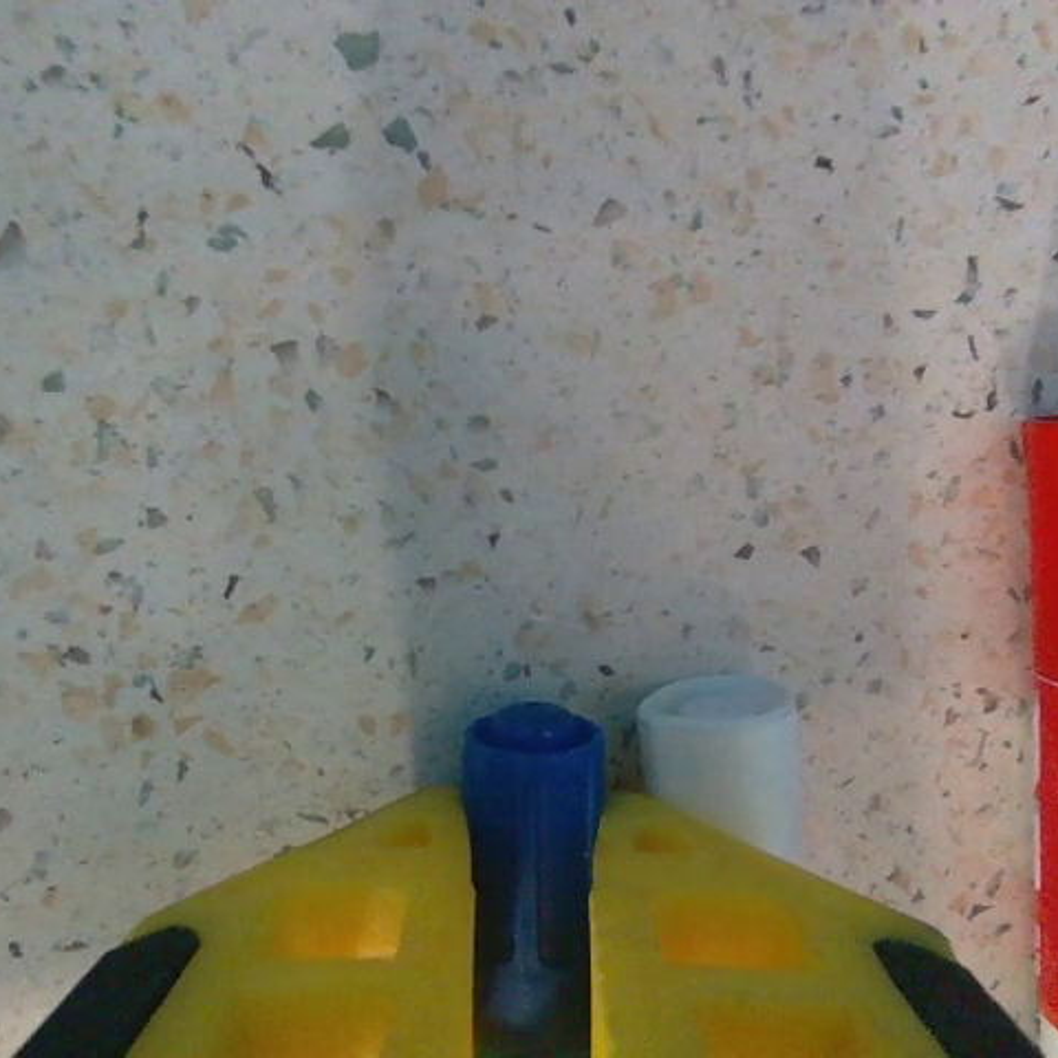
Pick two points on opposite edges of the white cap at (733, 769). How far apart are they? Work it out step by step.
Actual size ~ 1.7 cm
Endpoints: (644, 769), (801, 769)
Apparent size = 801 - 644 = 157 px
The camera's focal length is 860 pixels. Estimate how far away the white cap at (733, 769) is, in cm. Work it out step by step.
Distance = focal length * actual size / apparent size = 860 * 1.7 / 157 = 9.3 cm
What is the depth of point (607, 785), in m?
0.099
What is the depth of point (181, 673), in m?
0.088
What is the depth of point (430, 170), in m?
0.087
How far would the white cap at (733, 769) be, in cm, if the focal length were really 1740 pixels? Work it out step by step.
Distance = focal length * actual size / apparent size = 1740 * 1.7 / 157 = 18.8 cm
